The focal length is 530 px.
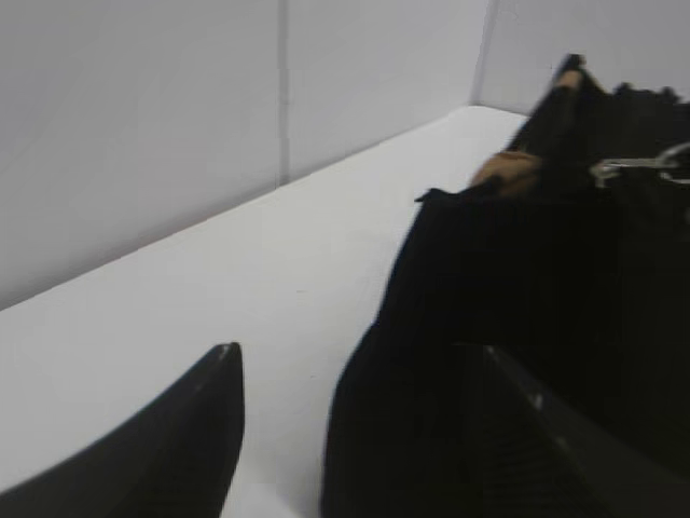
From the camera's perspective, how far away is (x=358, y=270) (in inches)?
15.30

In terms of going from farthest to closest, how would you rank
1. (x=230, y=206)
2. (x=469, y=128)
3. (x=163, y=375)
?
(x=469, y=128) → (x=230, y=206) → (x=163, y=375)

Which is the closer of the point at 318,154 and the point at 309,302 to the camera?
the point at 309,302

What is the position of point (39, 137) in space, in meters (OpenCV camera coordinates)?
(-0.188, -0.064, 0.329)

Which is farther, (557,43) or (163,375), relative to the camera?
(557,43)

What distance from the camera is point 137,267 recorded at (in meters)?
0.394

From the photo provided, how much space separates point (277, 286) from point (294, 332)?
52 mm

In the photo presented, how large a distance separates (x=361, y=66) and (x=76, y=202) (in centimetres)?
32.8

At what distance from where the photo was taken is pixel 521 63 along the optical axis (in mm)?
801

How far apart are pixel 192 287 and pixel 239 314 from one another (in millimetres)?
49

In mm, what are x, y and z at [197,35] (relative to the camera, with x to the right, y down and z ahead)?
(-108, -151, 392)

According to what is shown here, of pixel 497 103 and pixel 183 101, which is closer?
pixel 183 101

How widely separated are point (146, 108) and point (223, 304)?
0.151 metres

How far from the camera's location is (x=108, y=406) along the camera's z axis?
0.913 ft

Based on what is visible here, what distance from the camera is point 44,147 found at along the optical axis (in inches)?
13.11

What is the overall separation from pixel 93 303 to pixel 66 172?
88 mm

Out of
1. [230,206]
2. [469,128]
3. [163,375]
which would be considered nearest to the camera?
[163,375]

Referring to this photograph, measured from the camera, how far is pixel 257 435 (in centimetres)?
26.3

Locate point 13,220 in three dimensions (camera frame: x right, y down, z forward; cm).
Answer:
(-20.7, -1.3, 33.4)

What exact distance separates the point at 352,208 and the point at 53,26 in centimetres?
26.1

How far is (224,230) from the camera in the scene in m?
0.441

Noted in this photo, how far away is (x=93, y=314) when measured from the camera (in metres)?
0.345

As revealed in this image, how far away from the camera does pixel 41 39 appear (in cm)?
30.9
